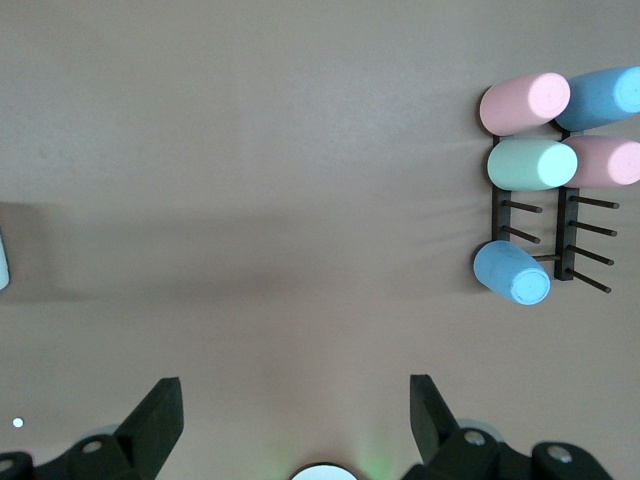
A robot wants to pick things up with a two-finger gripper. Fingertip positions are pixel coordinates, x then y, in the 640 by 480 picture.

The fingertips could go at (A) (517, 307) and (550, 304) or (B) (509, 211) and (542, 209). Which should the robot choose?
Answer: B

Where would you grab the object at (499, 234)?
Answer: [[516, 220], [537, 249]]

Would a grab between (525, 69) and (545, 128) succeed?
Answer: Yes

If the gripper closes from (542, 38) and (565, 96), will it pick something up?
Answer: No

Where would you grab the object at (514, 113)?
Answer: [[526, 67], [533, 135]]

